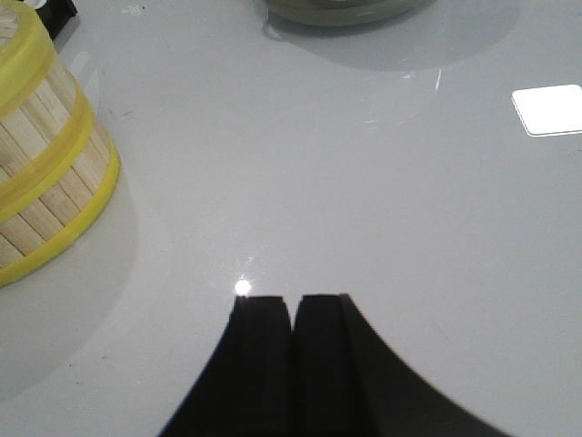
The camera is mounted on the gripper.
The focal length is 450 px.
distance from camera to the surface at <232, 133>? The z-distance from the camera to the surface at <232, 133> is 43.9 cm.
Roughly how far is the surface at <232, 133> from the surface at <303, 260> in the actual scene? The distance of the surface at <232, 133> from the surface at <303, 260> is about 17.3 cm.
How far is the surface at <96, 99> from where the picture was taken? Relative to the camera, the surface at <96, 99> sits at a depth of 52.2 cm.
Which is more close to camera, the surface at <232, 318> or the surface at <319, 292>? Of the surface at <232, 318> and the surface at <319, 292>, the one in front from the camera's view is the surface at <232, 318>.
